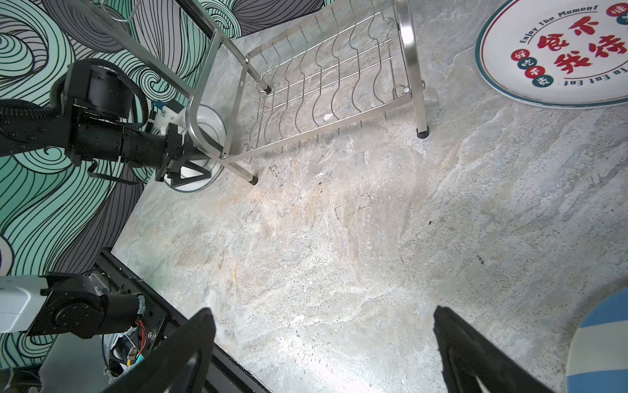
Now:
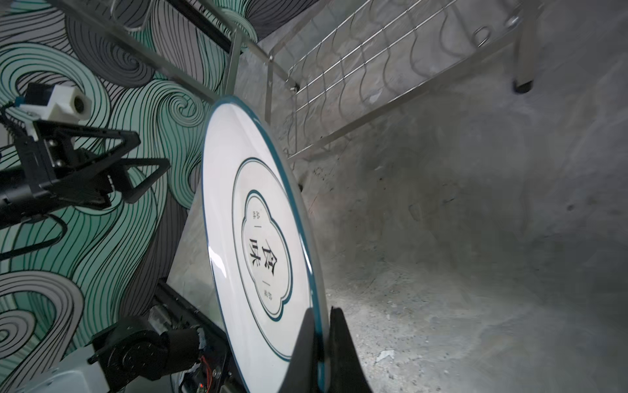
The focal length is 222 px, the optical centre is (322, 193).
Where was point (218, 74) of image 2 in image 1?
[197, 56]
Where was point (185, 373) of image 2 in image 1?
[119, 338]
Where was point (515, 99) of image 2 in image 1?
[417, 141]
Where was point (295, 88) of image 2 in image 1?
[265, 92]
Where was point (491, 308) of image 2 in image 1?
[372, 286]
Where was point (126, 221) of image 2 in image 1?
[75, 184]
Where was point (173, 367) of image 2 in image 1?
[108, 328]
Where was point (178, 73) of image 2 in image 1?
[156, 62]
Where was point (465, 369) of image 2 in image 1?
[348, 328]
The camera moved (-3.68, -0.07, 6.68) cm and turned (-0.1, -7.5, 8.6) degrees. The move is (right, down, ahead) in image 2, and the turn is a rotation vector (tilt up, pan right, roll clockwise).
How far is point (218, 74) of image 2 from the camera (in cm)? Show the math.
Match in image 1: (197, 56)
Lens distortion: small, but non-square pixels can throw off triangulation
Estimated depth: about 75.8 cm
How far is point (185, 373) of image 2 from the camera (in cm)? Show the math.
Match in image 1: (119, 338)
Lens distortion: small, but non-square pixels can throw off triangulation
Estimated depth: about 41.4 cm
